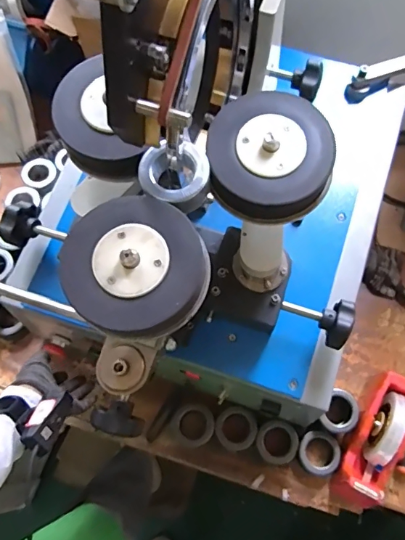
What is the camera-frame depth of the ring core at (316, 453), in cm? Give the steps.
Edges: (319, 430), (319, 476)
Actual size across the line of sight ≈ 7.7 cm
Apparent size = 476 − 430 = 46 px
Focal length ≈ 440 px
Depth = focal length × actual size ÷ apparent size = 440 × 7.7 ÷ 46 = 73.7 cm
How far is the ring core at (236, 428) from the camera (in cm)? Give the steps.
Edges: (236, 406), (236, 452)
Actual size across the line of sight ≈ 7.8 cm
Apparent size = 452 − 406 = 46 px
Depth = focal length × actual size ÷ apparent size = 440 × 7.8 ÷ 46 = 74.6 cm
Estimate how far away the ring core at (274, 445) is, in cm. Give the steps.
Edges: (277, 419), (277, 465)
Actual size across the line of sight ≈ 7.7 cm
Apparent size = 465 − 419 = 46 px
Depth = focal length × actual size ÷ apparent size = 440 × 7.7 ÷ 46 = 73.7 cm
